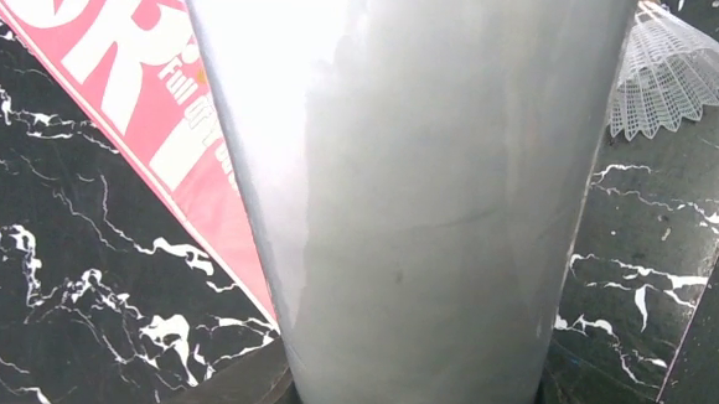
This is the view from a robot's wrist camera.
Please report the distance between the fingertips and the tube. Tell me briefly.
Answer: That's about 3.9 inches.
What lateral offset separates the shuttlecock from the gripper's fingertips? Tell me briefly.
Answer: Around 5.2 inches right.
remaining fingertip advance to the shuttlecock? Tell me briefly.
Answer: Something like 6.8 inches.
